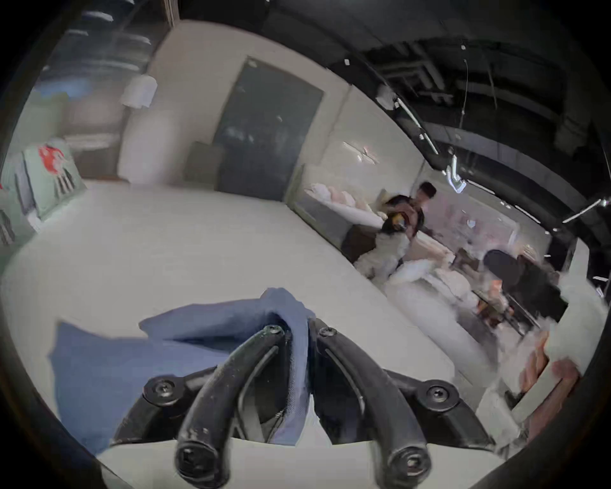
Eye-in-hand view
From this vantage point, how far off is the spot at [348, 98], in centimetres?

I'd say 257.2 cm.

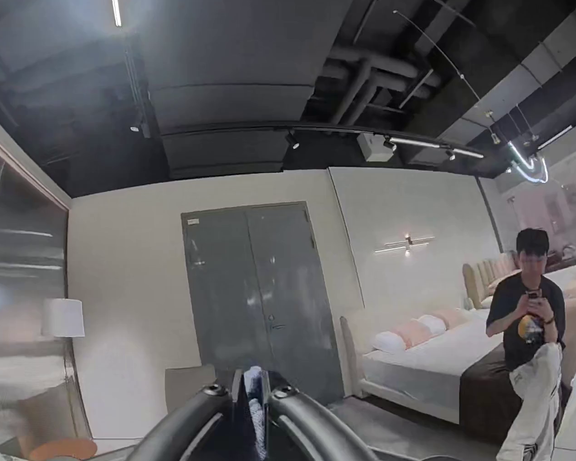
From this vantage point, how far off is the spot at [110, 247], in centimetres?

I'd say 230.1 cm.

